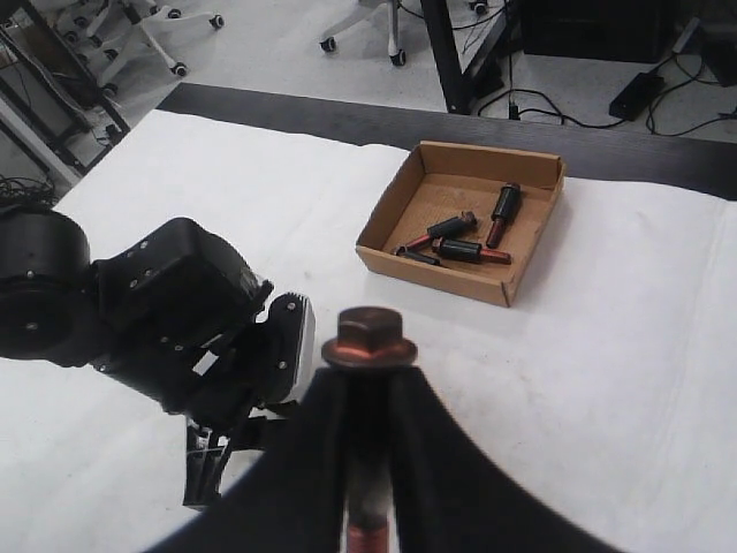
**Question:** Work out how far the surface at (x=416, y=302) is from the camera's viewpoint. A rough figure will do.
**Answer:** about 54 cm

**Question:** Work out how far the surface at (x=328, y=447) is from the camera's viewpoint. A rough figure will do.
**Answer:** about 8 cm

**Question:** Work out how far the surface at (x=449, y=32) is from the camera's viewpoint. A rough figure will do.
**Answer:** about 158 cm

